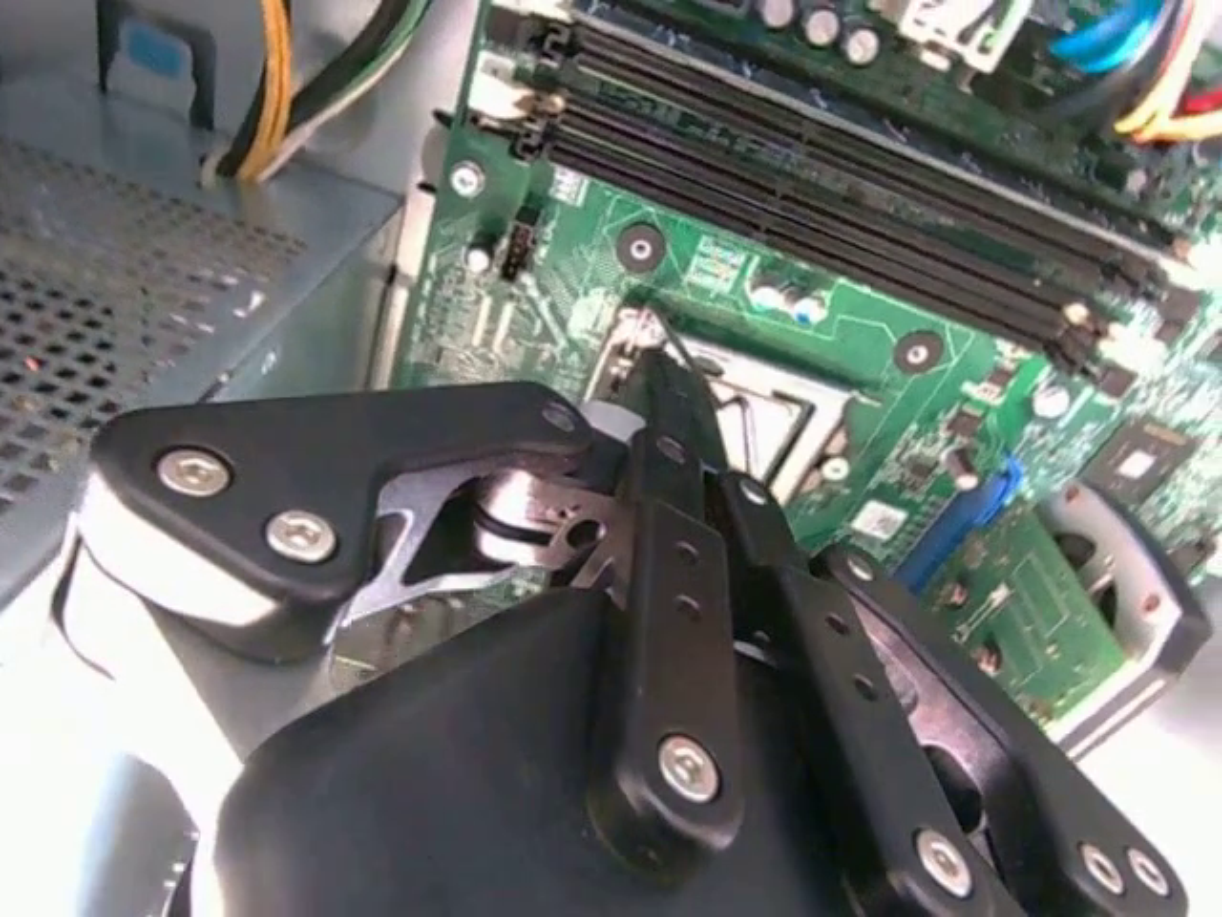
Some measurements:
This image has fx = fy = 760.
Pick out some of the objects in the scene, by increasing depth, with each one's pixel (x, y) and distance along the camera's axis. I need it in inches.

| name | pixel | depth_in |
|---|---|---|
| yellow cable | [1161, 102] | 4.8 |
| blue cable | [1119, 52] | 4.8 |
| black cable | [1104, 98] | 4.9 |
| yellow cable | [1165, 127] | 5.1 |
| yellow cable | [273, 33] | 5.1 |
| yellow cable | [279, 130] | 5.9 |
| black cable | [335, 77] | 6.0 |
| green expansion card | [886, 341] | 7.5 |

